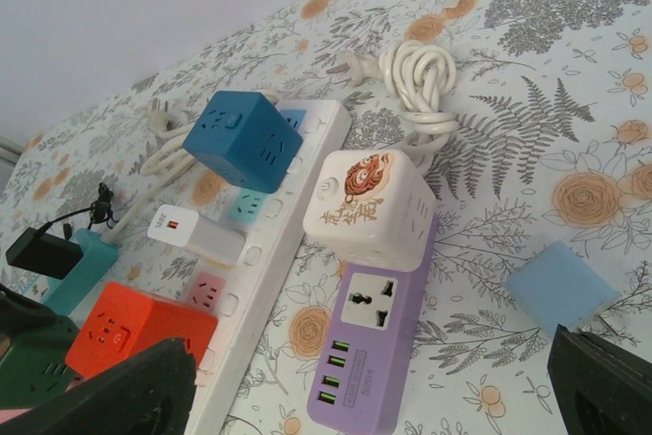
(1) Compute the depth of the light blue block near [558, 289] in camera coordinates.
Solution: 0.213 m
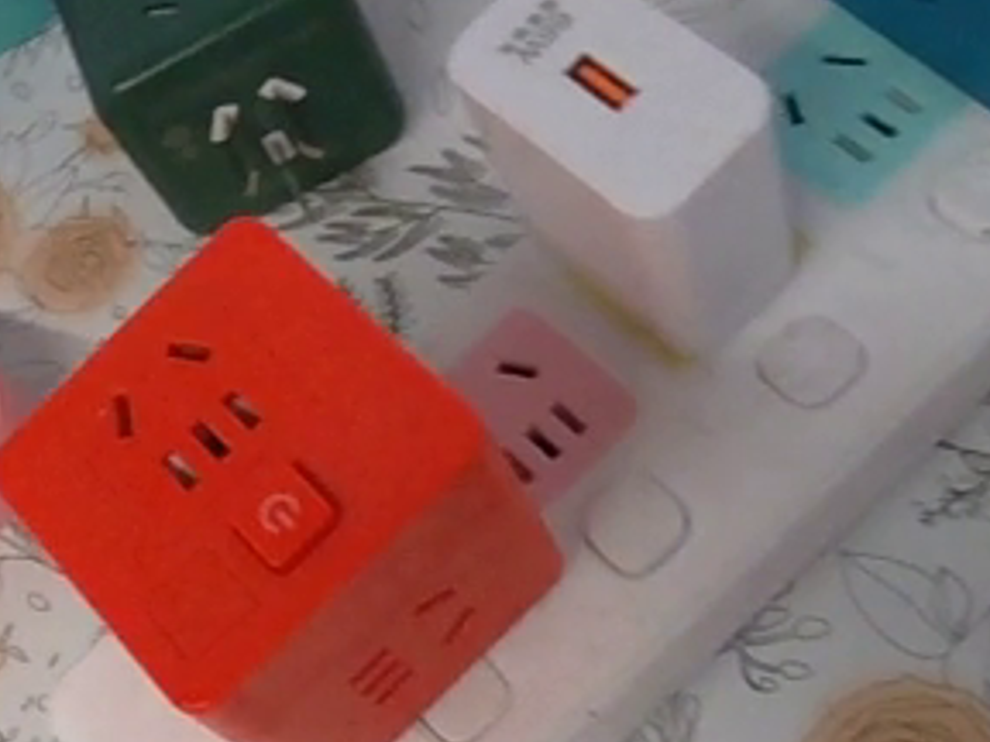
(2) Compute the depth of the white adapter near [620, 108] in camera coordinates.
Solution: 0.225 m
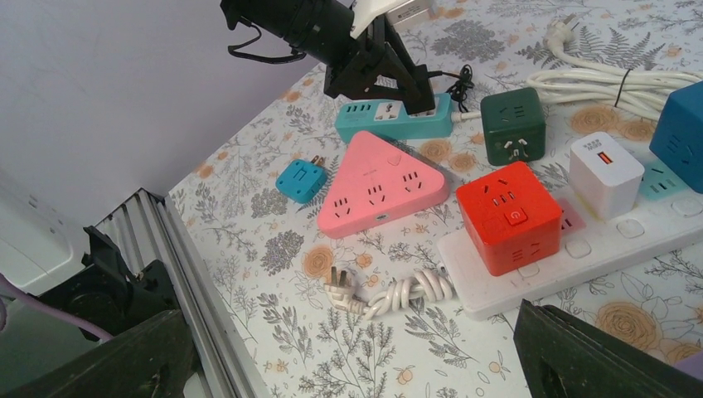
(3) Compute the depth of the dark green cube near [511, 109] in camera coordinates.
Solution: 0.359 m
